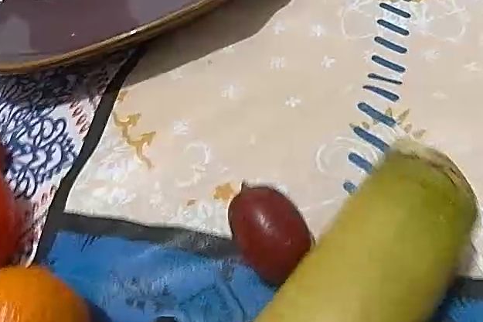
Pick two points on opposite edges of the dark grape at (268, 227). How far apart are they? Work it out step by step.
Physical size ~ 2.0 cm
Edge pixels: (240, 256), (293, 203)
Apparent size = sqrt((293 - 240)**2 + (256 - 203)**2) = 75 px
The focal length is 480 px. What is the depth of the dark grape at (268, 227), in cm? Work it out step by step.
Distance = focal length * physical size / apparent size = 480 * 2.0 / 75 = 12.8 cm
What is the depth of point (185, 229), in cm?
14.1
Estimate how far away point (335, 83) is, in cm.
16.3
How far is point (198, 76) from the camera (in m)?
0.173
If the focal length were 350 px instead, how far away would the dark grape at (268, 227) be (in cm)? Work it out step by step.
Distance = focal length * physical size / apparent size = 350 * 2.0 / 75 = 9.3 cm
